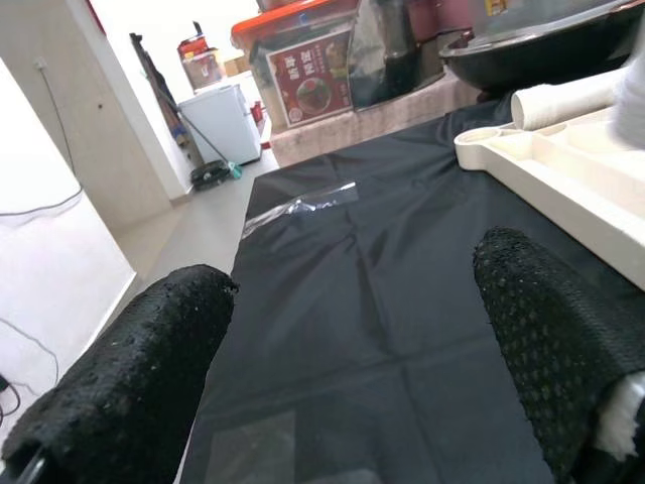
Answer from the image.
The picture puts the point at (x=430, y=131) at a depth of 0.691 metres.
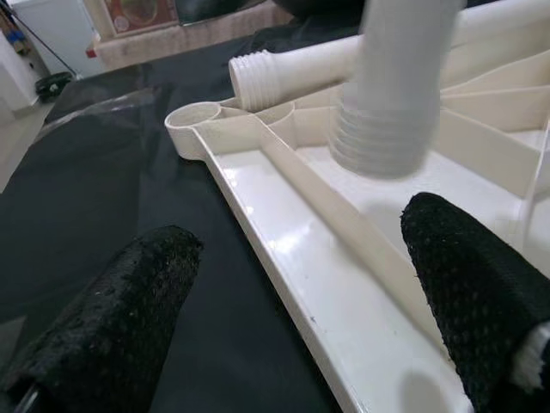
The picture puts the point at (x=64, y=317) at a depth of 0.061 metres.
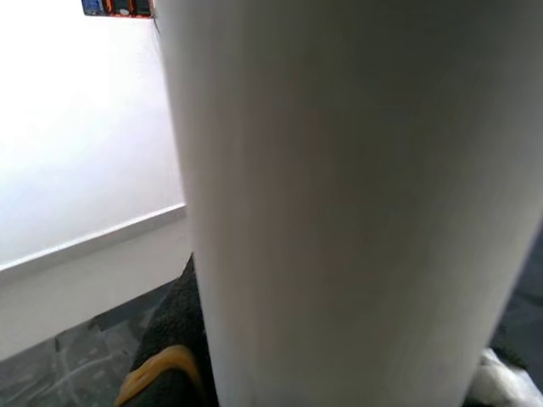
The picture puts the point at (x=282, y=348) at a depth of 0.061 metres.
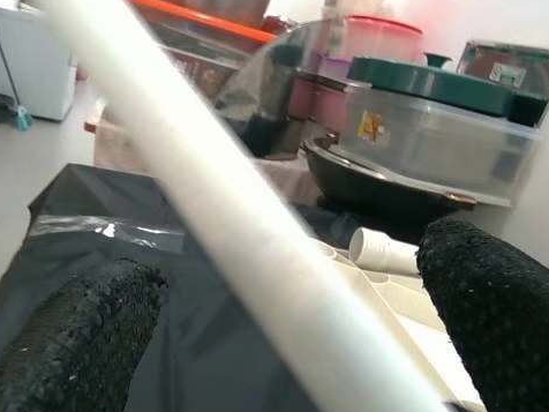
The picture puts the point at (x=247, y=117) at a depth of 1.131 metres.
